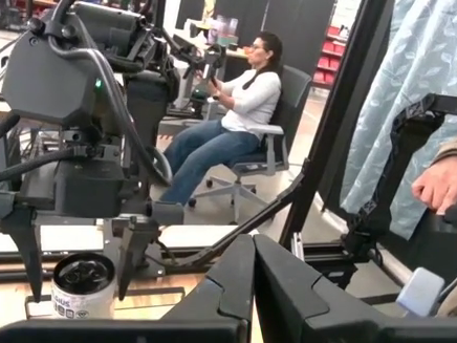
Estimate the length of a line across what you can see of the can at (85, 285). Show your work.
Real size ≈ 5.4 cm
Endpoints: (51, 285), (115, 285)
Size in the image = 115 - 51 = 64 px
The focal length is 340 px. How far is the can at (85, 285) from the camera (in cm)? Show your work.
Distance from the camera = focal length · real size / size in the image = 340 · 5.4 / 64 = 28.7 cm
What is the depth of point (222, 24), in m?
4.402
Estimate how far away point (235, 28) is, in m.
4.567
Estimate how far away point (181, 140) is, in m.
2.480
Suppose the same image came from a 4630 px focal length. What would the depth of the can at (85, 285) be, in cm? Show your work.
Distance from the camera = focal length · real size / size in the image = 4630 · 5.4 / 64 = 390.7 cm
